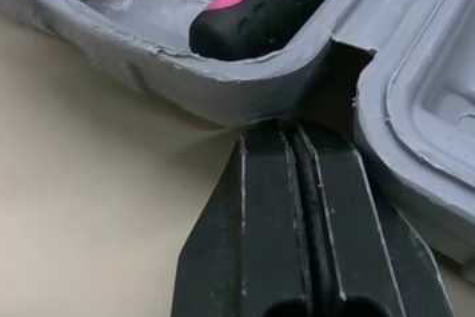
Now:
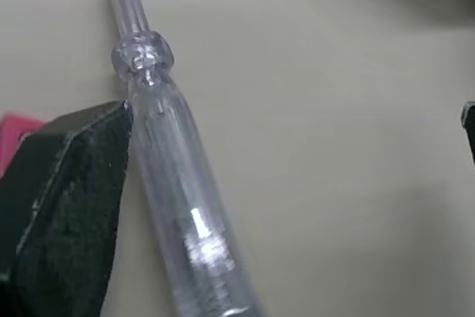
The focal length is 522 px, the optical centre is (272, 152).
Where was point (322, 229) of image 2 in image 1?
out of view
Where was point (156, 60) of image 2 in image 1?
out of view
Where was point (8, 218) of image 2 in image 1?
on the gripper
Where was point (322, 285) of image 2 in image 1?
out of view
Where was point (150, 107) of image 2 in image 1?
out of view
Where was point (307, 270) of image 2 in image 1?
out of view
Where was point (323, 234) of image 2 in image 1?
out of view
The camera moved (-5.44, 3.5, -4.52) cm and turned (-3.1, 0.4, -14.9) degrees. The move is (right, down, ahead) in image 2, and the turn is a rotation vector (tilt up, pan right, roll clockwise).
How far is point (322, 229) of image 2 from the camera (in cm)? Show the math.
In image 1: out of view, so can't triangulate
Depth by eye ~ 10.7 cm
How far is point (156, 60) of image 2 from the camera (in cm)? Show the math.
In image 1: out of view, so can't triangulate
Depth by eye ~ 11.2 cm
